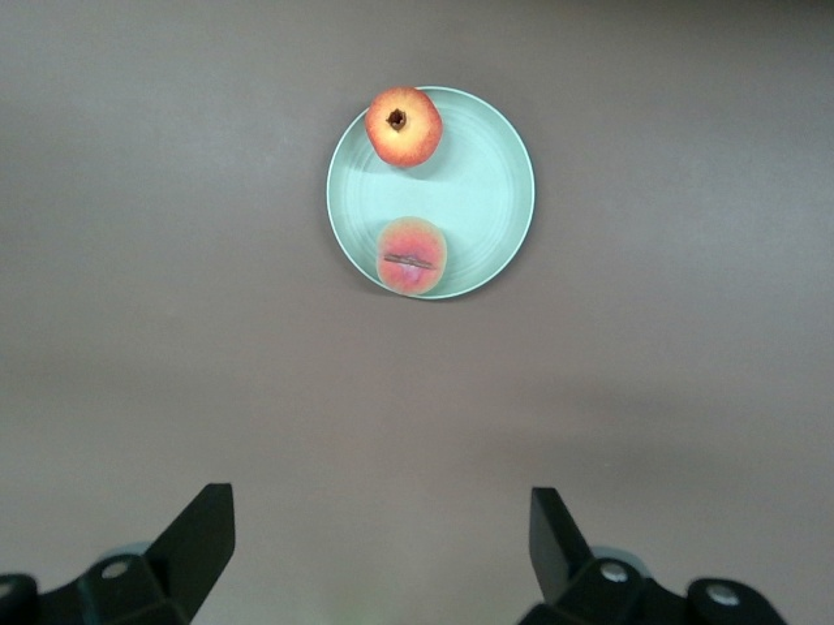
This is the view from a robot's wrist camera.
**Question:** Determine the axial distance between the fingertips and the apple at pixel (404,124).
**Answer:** Around 33.8 centimeters forward.

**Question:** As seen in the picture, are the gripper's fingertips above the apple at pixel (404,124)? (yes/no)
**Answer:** No.

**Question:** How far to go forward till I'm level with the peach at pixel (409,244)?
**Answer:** 36.4 centimeters from the fingertips.

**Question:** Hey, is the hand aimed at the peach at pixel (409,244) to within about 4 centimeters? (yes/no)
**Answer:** no

